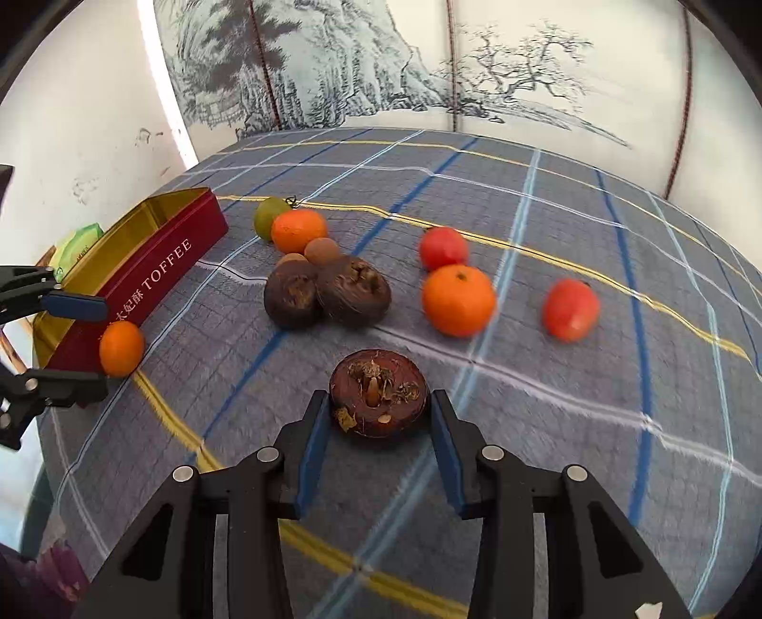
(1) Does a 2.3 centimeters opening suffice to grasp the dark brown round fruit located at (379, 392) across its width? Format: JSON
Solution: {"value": false}
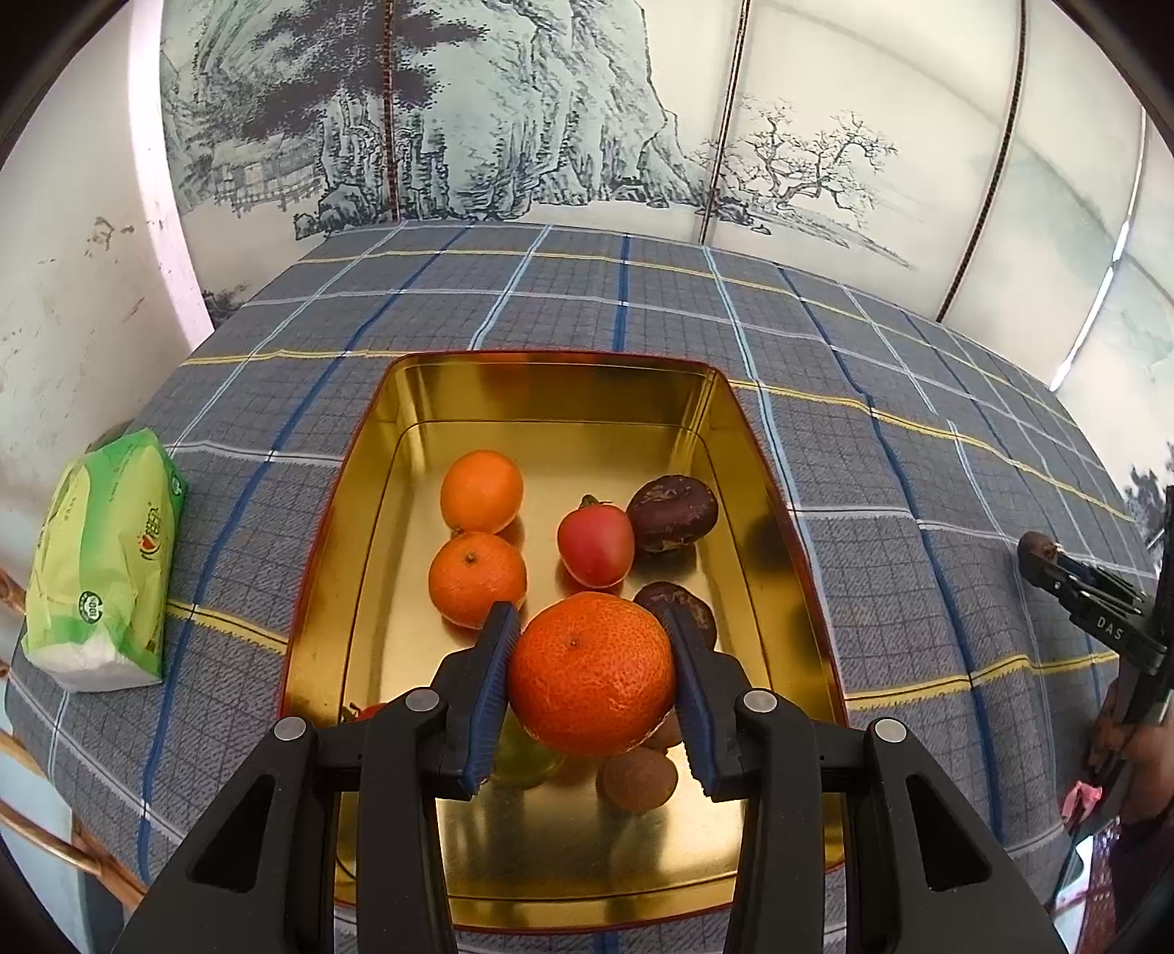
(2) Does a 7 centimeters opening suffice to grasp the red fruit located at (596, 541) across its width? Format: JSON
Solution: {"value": true}
